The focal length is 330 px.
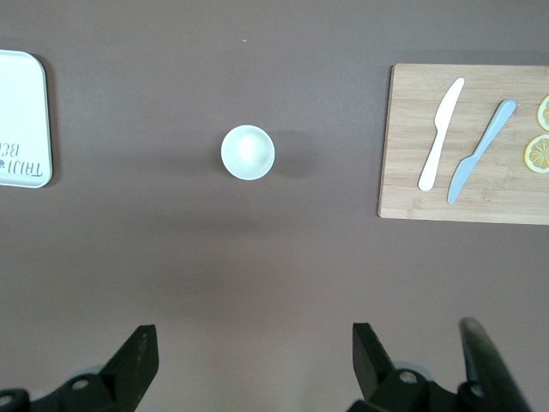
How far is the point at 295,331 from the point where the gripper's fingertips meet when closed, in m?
0.485

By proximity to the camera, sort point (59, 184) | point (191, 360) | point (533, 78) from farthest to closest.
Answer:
1. point (191, 360)
2. point (59, 184)
3. point (533, 78)

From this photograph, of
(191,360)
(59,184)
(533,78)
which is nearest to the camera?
(533,78)

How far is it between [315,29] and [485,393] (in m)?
0.516

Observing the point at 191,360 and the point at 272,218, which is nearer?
the point at 272,218

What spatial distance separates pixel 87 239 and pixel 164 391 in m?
0.341

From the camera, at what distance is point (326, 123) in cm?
52.7

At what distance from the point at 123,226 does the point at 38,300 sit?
242 mm

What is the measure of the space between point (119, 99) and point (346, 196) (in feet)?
1.326

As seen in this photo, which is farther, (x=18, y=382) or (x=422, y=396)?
(x=18, y=382)

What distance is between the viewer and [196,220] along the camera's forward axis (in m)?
0.577

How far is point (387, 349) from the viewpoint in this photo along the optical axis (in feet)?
2.011

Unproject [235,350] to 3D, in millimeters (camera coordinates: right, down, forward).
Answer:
(-79, 274, 633)

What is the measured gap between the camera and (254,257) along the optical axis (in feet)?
1.924

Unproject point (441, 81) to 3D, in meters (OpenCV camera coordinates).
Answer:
(0.245, -0.187, 0.490)

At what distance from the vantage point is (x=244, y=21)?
0.500m

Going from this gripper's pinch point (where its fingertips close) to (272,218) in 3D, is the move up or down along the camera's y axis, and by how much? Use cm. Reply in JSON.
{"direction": "up", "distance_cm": 4.1}

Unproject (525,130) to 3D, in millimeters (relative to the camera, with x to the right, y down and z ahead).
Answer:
(378, -116, 500)

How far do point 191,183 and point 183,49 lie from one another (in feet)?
0.693

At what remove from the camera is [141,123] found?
0.545m

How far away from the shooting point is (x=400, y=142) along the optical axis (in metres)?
0.514

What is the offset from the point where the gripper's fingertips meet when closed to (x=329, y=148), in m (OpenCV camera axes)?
(0.097, -0.154, 0.372)

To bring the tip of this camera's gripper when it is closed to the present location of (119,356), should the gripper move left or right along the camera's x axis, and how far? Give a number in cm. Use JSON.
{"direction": "left", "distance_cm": 4.6}

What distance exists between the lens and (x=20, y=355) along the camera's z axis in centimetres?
66.7

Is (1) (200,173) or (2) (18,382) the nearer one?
(1) (200,173)

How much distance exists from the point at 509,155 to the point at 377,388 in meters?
0.542

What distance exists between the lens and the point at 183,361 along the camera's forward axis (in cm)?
64.6
